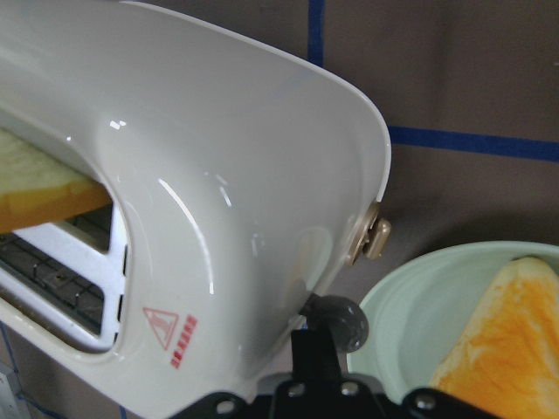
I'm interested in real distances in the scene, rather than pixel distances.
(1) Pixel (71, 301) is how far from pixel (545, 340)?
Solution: 22.2 cm.
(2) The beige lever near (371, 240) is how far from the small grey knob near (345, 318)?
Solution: 6.8 cm.
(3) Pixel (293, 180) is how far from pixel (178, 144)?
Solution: 3.9 cm.
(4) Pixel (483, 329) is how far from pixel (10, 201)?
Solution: 22.2 cm.
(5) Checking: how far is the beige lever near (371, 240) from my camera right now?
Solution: 21.3 cm.
